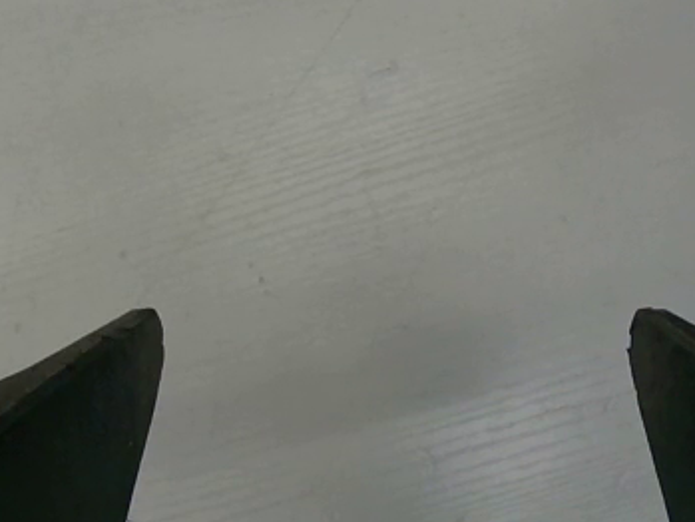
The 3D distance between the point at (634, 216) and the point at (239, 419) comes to 14.1 centimeters.
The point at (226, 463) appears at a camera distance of 25.0 centimeters.
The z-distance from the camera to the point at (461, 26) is 24.8 centimeters.
